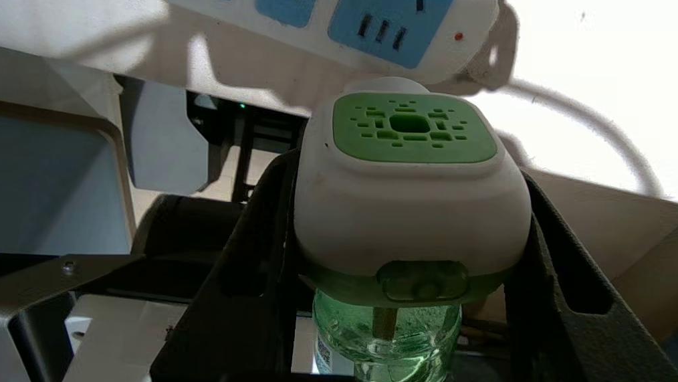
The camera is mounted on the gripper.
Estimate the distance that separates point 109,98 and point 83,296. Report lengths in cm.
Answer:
88.6
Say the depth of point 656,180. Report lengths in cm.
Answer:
24.7
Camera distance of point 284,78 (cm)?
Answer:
21.1
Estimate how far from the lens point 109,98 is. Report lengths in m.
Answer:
1.067
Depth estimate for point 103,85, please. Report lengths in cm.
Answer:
104.4
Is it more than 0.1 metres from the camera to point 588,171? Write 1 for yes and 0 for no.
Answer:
1
